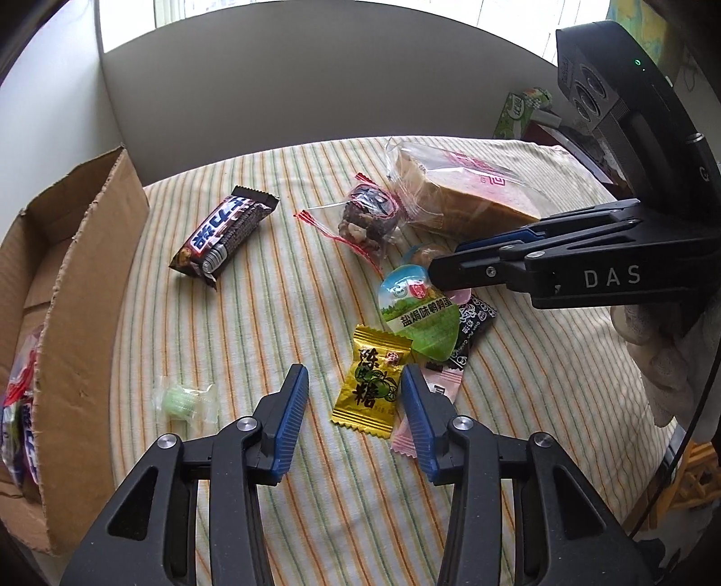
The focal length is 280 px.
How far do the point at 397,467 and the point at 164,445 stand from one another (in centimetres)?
9.2

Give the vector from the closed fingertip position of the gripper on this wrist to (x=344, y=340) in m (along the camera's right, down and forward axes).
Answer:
(-0.005, -0.014, 0.007)

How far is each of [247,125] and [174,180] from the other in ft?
1.468

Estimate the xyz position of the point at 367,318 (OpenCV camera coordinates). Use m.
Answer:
(0.006, 0.010, 0.145)

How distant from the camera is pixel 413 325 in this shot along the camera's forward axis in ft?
0.419

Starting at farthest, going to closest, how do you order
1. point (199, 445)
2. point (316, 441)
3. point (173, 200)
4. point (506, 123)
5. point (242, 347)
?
point (506, 123) → point (173, 200) → point (242, 347) → point (316, 441) → point (199, 445)

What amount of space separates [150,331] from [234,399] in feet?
0.222

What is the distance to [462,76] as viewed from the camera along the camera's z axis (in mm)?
547

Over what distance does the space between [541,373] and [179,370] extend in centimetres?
20.0

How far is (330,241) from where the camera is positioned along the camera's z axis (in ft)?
0.559

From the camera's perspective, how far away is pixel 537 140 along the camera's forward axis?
0.611 metres

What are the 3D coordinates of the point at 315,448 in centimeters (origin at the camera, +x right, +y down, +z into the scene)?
(-1.7, 6.4, 10.7)

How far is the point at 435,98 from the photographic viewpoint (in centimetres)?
60.2

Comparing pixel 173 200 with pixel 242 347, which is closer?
pixel 242 347

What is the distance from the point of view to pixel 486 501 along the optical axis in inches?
1.76

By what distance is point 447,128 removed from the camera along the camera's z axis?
0.700 metres

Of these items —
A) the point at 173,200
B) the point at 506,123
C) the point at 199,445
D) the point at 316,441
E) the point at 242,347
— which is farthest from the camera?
the point at 506,123

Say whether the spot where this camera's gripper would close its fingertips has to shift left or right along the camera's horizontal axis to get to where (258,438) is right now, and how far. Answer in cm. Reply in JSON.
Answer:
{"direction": "left", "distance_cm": 2.9}

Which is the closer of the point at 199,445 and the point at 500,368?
the point at 199,445

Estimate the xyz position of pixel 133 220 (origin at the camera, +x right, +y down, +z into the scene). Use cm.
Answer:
(-16.1, -5.7, 14.7)

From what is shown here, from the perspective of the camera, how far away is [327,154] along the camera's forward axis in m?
0.223

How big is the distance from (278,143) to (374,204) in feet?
1.914

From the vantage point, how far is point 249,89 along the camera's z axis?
44.5 centimetres

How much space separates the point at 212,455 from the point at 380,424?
74 millimetres

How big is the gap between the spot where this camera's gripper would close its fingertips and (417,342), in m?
0.033

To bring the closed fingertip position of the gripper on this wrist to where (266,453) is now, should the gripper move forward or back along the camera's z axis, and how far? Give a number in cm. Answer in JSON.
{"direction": "back", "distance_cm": 6.1}

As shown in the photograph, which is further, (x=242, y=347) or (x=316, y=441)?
(x=242, y=347)
